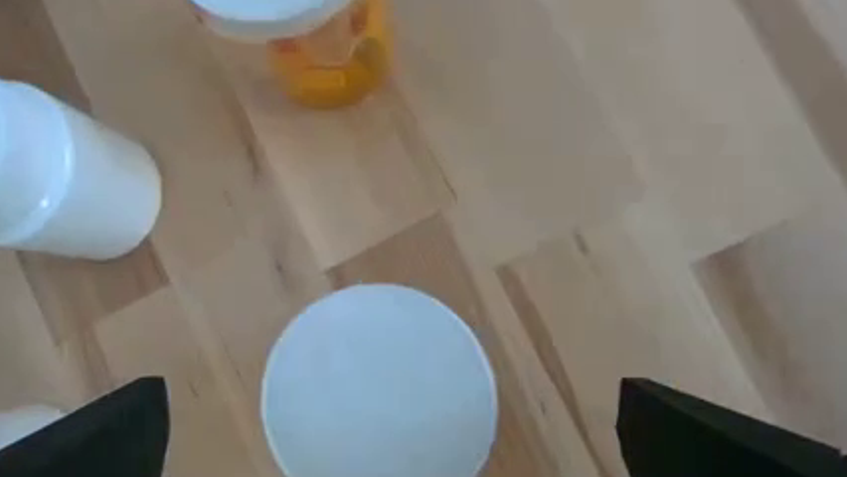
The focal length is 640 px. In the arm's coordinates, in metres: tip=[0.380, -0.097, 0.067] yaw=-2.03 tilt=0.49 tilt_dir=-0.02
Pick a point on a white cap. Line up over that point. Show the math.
White cap: pixel (380, 392)
Where the gripper would land: (407, 397)
Error right in the picture ≈ -0.005 m
Error up in the picture ≈ 0.001 m
Picture right, in the arm's axes = (cos(yaw), sin(yaw)) = (cos(-2.03), sin(-2.03)) = (-0.443, -0.896)
Picture up, in the arm's axes = (-sin(yaw), cos(yaw)) = (0.896, -0.443)
Move = error right × picture right + error up × picture up = -0.005 × (-0.443, -0.896) + 0.001 × (0.896, -0.443) = (0.003, 0.004) m
New position = tip + move = (0.380, -0.097) + (0.003, 0.004) = (0.383, -0.093) m
Distance to move = √(0.003² + 0.004²) = 0.005 m
Lined up before the move (within 0.02 m)? 0.005 < 0.02, so yes
